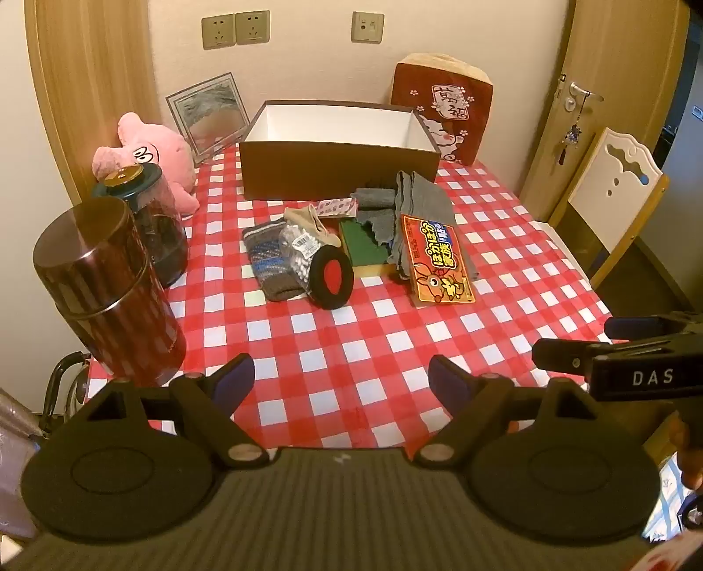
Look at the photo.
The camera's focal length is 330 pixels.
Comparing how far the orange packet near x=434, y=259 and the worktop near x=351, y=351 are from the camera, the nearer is the worktop.
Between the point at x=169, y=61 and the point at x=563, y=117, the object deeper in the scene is the point at x=563, y=117.
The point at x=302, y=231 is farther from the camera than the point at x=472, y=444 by 38.8 cm.
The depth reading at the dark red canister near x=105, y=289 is 21.8 cm.
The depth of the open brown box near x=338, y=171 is 53.4 cm.
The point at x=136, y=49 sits 47.4 cm from the camera.
